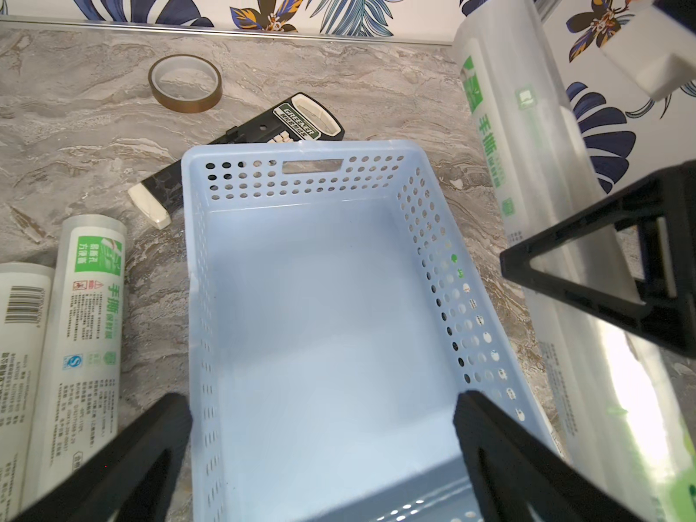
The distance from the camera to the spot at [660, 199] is 12.2cm.
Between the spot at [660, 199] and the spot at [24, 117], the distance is 53.5cm.
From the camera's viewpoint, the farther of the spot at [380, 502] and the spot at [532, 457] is the spot at [380, 502].
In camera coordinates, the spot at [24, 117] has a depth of 29.5cm.
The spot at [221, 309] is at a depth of 27.9cm.
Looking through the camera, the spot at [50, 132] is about 29.7cm away.
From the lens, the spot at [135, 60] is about 37.1cm away.
